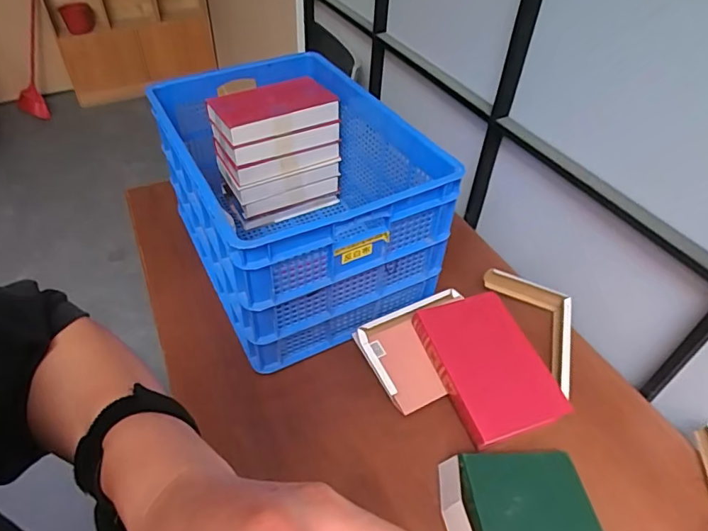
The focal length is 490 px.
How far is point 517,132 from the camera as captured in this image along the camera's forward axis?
1142mm

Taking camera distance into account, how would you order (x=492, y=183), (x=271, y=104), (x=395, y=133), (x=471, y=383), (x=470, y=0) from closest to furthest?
1. (x=471, y=383)
2. (x=395, y=133)
3. (x=271, y=104)
4. (x=492, y=183)
5. (x=470, y=0)

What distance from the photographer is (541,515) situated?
0.766 metres

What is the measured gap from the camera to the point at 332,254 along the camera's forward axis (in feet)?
2.834

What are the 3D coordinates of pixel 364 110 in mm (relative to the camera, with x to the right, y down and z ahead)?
(23, -382, 1183)

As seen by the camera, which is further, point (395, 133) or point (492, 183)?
point (492, 183)

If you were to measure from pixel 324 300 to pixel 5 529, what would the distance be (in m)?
0.727

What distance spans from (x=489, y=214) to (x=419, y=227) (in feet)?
1.629

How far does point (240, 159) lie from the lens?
1157 mm

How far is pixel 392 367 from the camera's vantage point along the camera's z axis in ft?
3.266

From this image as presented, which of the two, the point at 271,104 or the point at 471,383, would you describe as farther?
the point at 271,104

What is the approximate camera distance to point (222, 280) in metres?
1.125

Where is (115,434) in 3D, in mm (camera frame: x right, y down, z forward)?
(-144, 102, 284)

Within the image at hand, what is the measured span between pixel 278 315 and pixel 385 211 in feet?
0.899

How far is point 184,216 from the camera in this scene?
1.282m

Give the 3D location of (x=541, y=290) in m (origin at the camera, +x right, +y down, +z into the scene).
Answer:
(0.412, 0.053, 1.117)

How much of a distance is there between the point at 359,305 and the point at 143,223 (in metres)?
0.746

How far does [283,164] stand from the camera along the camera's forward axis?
1240mm

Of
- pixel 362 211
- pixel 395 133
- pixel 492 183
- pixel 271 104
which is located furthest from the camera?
pixel 492 183

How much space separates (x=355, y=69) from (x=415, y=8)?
28.5 cm

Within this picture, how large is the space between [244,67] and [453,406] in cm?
93.6

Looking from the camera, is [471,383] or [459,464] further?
[471,383]

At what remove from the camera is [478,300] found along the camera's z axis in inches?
42.96
